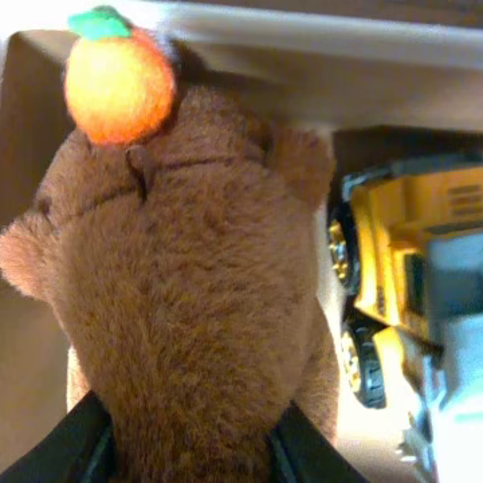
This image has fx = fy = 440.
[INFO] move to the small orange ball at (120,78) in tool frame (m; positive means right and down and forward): -0.013, -0.065, +0.017
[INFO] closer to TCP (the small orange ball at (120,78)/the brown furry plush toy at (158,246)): brown furry plush toy
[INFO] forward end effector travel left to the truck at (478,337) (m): 0.007
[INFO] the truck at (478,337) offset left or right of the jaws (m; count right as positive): +0.065
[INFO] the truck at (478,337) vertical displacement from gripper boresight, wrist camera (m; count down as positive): -0.012
